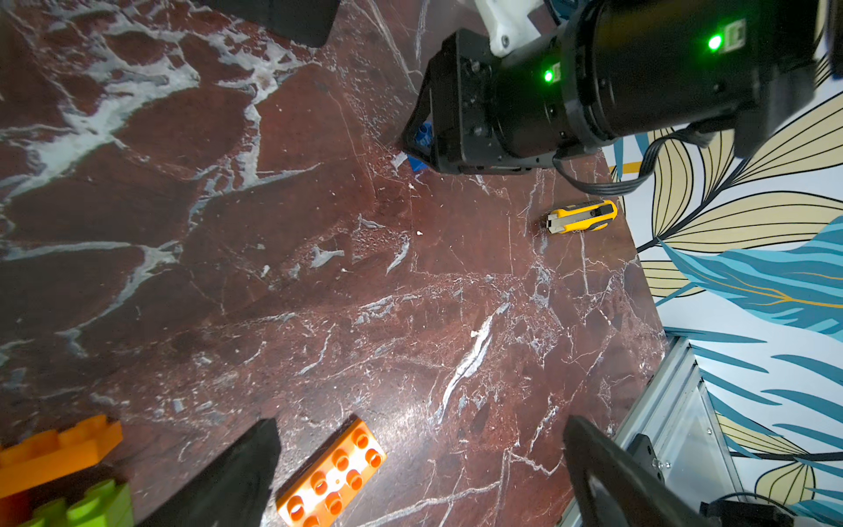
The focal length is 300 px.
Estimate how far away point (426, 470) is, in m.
0.230
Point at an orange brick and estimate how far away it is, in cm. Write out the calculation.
Pixel: (330, 474)
Edges: (315, 462), (352, 499)
Apparent span = sqrt((352 - 315)^2 + (499 - 462)^2) = 52 px
Real span: about 3.4 cm
Depth = focal length * real span / apparent span = 300 * 3.4 / 52 = 19.6 cm
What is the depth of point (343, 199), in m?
0.230
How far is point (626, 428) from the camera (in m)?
0.376
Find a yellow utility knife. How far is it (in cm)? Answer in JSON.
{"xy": [582, 215], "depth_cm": 37.7}
